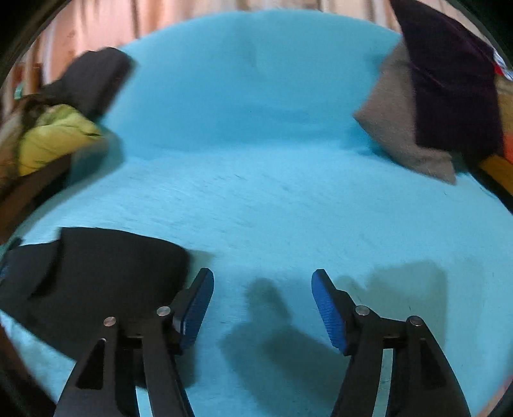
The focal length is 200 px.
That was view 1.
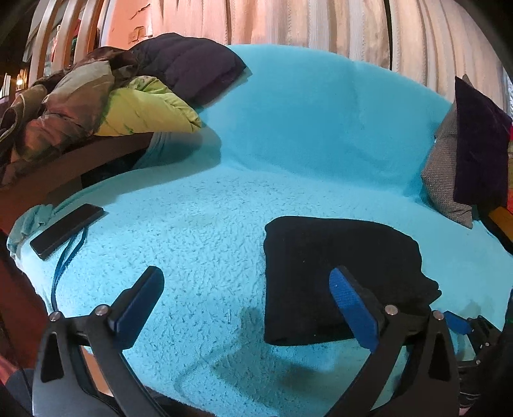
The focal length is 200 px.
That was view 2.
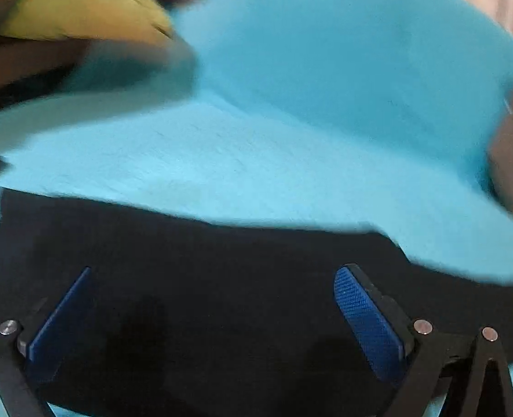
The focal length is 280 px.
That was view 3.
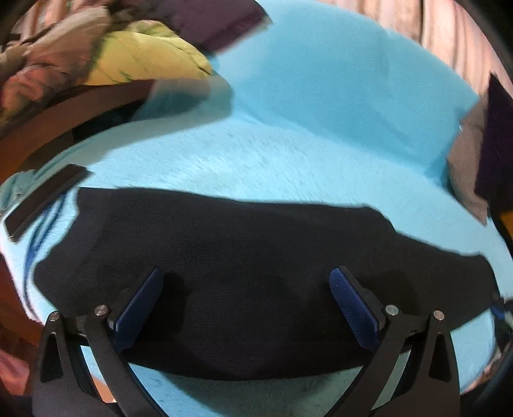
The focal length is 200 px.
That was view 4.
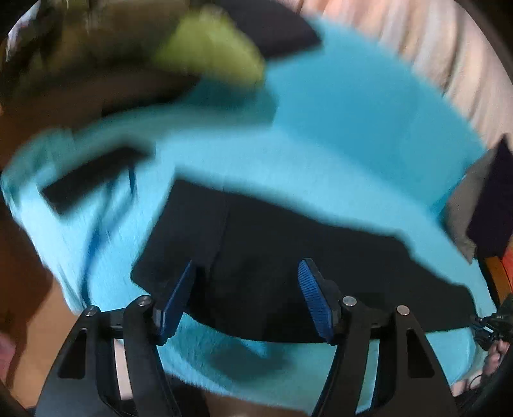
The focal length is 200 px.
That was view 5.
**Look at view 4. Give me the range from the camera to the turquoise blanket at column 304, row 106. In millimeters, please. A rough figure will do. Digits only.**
495

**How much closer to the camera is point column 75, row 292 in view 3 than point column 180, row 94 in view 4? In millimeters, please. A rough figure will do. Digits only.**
462

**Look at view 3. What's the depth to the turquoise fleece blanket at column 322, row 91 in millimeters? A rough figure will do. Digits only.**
560

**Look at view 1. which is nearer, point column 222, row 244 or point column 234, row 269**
point column 234, row 269

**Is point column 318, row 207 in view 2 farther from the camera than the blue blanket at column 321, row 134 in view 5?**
Nope

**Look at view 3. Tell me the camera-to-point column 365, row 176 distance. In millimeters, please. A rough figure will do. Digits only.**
436

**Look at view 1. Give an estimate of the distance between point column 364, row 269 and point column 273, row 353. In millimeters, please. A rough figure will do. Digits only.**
114

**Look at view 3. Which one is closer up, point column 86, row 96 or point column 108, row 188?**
point column 108, row 188

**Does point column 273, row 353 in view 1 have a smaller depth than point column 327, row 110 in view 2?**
Yep

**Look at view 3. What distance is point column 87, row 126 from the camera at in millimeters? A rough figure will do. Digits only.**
337

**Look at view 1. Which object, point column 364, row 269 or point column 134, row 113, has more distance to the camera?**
point column 134, row 113

